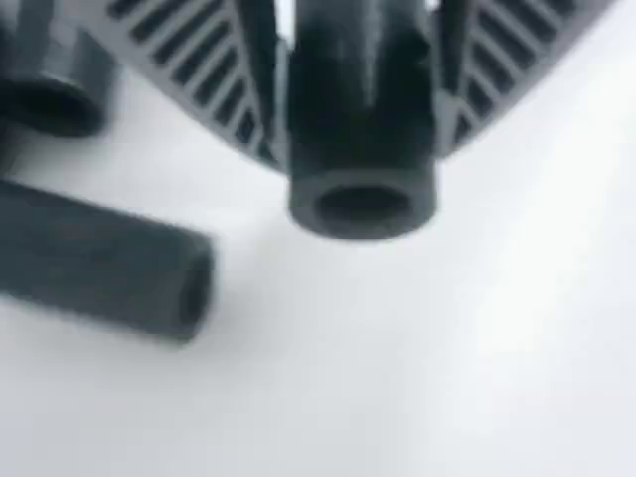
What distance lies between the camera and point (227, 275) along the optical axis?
162 millimetres

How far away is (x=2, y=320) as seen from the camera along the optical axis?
180mm

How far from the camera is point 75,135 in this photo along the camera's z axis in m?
0.152

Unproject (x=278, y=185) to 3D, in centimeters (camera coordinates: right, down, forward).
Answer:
(-1.7, -1.8, 14.8)

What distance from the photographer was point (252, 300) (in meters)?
0.165

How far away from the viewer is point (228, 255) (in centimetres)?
15.9

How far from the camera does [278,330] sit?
0.554ft

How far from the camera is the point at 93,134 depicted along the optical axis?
150mm

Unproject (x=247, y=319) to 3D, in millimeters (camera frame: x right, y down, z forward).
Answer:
(-31, 30, 168)

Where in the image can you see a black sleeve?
(363, 149)

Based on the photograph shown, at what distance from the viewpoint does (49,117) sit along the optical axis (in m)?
0.152
